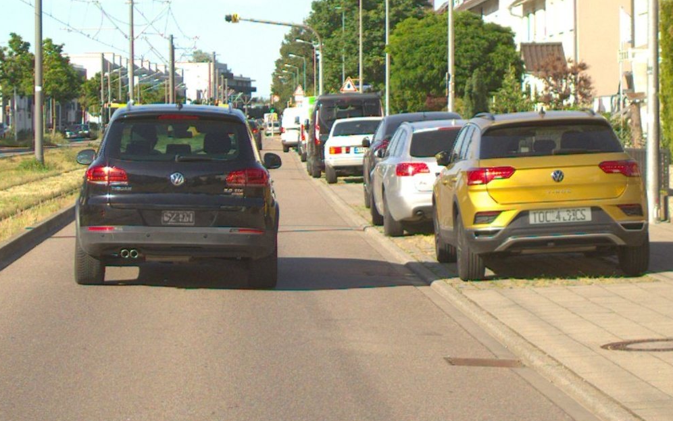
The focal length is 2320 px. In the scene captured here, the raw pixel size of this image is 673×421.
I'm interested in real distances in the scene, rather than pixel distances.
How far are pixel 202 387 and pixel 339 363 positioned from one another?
168cm

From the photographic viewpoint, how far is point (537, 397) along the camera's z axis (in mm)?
13250

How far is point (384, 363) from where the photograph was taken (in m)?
14.9

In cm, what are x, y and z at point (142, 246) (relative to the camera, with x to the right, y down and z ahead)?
(-167, 32, 1996)

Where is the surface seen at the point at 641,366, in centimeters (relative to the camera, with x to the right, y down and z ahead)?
(187, 95, 1437)

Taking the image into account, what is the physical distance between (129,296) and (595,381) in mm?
6647

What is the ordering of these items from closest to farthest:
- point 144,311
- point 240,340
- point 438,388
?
point 438,388, point 240,340, point 144,311

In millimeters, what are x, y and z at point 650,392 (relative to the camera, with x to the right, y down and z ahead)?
(1763, 1012, 13161)

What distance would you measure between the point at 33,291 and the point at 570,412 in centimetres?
828

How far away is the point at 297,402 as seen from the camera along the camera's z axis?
41.7 ft

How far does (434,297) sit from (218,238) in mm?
1963

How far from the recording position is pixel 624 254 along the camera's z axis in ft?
72.3

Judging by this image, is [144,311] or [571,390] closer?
[571,390]

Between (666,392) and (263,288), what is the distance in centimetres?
818

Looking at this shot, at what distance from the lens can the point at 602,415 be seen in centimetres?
1258

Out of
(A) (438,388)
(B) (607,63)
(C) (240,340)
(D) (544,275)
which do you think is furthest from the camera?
(B) (607,63)

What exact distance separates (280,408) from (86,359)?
2.54 m

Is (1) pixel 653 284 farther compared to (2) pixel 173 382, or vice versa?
(1) pixel 653 284

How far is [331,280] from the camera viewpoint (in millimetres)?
22267

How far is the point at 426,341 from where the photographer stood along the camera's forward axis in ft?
53.6

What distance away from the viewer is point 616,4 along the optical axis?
260ft

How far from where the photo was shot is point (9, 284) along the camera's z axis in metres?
20.8

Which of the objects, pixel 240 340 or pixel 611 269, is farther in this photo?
pixel 611 269
